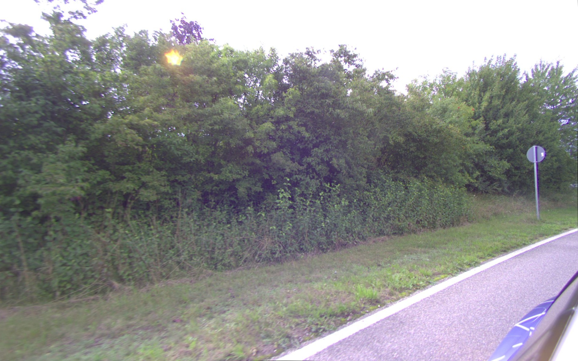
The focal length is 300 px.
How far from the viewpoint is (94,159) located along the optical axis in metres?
5.58

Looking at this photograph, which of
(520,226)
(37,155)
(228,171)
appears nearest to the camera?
(37,155)

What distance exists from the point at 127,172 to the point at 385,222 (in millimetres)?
6621

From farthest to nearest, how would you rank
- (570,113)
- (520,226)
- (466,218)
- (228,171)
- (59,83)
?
(570,113) → (466,218) → (520,226) → (228,171) → (59,83)

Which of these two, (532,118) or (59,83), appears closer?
(59,83)

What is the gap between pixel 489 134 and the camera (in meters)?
15.9

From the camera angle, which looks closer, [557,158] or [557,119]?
[557,158]

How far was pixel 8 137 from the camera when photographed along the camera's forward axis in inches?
182

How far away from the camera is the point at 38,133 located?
185 inches

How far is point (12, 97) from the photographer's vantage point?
436 centimetres

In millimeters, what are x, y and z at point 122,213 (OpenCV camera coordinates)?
(-3078, 656, 5670)

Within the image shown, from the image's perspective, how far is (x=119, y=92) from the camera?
18.3 ft

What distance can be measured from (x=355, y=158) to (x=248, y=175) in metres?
3.16

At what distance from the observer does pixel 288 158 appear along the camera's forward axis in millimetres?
7234

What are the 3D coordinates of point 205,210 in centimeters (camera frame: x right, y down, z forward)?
(-177, 71, 663)

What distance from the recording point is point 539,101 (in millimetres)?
18003

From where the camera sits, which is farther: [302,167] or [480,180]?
[480,180]

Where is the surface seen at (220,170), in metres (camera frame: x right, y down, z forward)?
(-1.48, -0.15, 6.87)

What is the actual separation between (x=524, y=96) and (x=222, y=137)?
18.8m

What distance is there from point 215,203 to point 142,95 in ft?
9.23

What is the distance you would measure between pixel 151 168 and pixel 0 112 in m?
2.24

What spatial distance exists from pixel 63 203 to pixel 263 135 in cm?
413

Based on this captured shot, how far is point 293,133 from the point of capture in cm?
749
